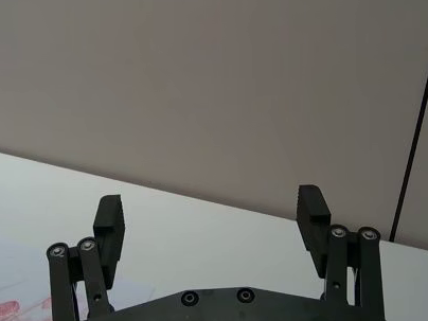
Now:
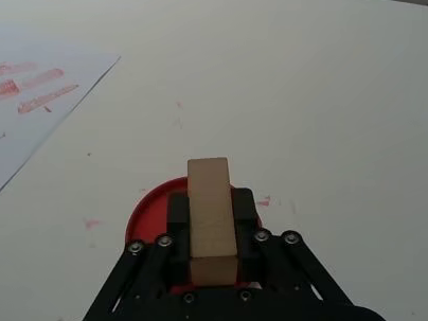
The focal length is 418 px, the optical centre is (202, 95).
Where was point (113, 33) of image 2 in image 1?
[145, 264]
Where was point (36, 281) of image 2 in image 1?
out of view
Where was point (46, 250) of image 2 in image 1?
out of view
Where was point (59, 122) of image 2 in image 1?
out of view
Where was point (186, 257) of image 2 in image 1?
out of view
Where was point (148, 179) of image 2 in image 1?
out of view
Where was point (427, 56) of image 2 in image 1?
[396, 288]
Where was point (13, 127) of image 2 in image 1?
out of view
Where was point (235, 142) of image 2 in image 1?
out of view
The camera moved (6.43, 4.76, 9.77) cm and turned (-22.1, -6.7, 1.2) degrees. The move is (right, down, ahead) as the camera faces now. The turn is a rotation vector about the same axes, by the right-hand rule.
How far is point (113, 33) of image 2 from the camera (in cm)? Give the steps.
In image 1: (145, 264)
Lens distortion: small
Corrected for the turn = (145, 264) rotated by (22.1, 6.7, -1.2) degrees = (199, 94)
Disparity in x = 199 - 113 = 86 px
Pixels from centre = 199 - 202 = -3 px
Depth = (focal length · move right - pixels from centre · move ahead) / disparity = (418 · 6.43 - (-3) · 9.77) / 86 = (2687.74 - (-29.31)) / 86 = 2717.05 / 86 = 31.6 cm
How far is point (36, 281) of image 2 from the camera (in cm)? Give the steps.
In image 1: out of view, so can't triangulate
Depth ≈ 18.9 cm
